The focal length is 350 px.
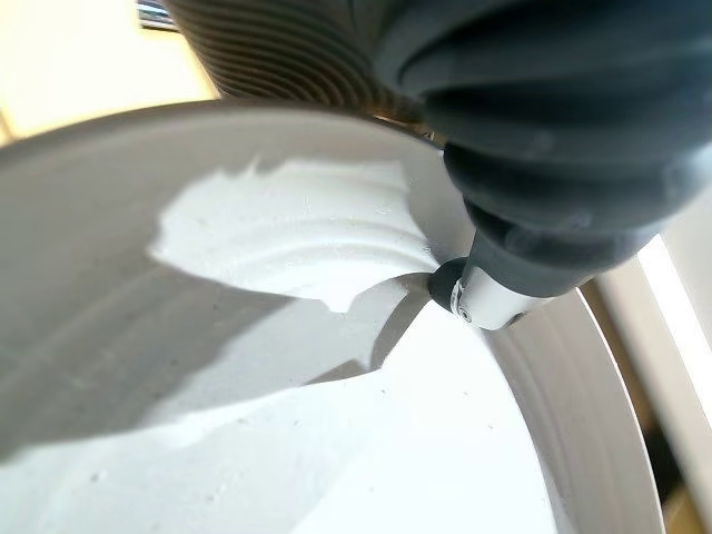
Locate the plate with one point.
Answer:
(279, 446)

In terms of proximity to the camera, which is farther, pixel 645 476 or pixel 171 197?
pixel 645 476

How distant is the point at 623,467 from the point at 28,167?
0.238 meters

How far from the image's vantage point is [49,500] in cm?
9.0

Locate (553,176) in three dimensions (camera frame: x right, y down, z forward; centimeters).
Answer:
(3.4, -2.0, 6.4)

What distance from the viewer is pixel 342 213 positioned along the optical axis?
0.421 ft

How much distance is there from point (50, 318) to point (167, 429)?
0.149ft

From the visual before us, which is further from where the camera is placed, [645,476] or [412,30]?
[645,476]

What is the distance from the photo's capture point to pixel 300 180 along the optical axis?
0.122 meters

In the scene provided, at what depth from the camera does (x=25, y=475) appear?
8.8 cm

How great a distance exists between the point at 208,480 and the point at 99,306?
6.3cm

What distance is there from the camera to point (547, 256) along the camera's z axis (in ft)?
0.265

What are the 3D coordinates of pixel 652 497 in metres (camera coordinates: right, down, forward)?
(0.126, 0.092, 0.153)

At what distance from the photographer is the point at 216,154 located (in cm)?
10.4

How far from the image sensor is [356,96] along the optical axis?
11.2cm

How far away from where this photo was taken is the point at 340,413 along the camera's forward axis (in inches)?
4.95

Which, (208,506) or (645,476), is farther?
(645,476)

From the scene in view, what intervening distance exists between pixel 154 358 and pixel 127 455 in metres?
0.028
